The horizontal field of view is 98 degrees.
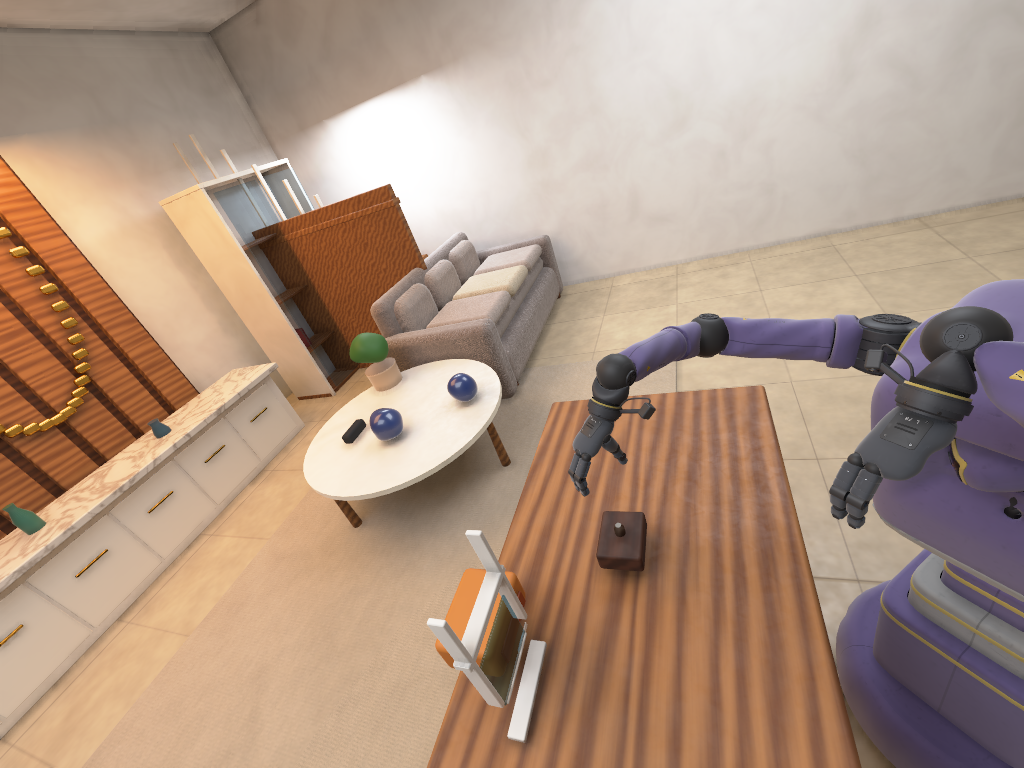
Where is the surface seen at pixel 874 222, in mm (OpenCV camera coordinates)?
(2967, -1322, 3631)

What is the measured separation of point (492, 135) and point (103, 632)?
4559 millimetres

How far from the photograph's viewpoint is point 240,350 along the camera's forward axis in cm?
423.1

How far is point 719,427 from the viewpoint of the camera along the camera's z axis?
4.227 feet

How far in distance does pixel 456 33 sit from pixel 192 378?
12.032ft

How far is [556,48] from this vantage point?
3.553m

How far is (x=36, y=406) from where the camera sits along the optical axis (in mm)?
2857

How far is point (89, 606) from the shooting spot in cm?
251.1

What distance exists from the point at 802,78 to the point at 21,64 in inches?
215.04

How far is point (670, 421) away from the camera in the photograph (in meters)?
1.374

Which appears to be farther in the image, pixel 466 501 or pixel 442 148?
pixel 442 148

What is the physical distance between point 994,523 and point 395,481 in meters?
1.983

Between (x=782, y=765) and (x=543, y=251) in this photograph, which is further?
(x=543, y=251)

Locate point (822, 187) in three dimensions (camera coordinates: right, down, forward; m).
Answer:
(2.514, -1.591, 3.592)

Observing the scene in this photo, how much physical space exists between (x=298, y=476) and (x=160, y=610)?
1.059 metres

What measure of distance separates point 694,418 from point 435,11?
4.074 m

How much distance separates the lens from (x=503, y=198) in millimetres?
4375

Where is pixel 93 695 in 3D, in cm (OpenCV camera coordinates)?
(-209.2, 155.7, 221.8)

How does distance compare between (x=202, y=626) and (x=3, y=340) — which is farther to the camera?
(x=3, y=340)

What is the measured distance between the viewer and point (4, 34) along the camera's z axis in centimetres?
295.2

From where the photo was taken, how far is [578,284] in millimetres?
4654

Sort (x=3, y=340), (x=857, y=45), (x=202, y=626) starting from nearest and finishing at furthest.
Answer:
(x=202, y=626) → (x=3, y=340) → (x=857, y=45)

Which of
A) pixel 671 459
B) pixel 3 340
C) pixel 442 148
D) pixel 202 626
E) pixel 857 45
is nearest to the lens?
pixel 671 459
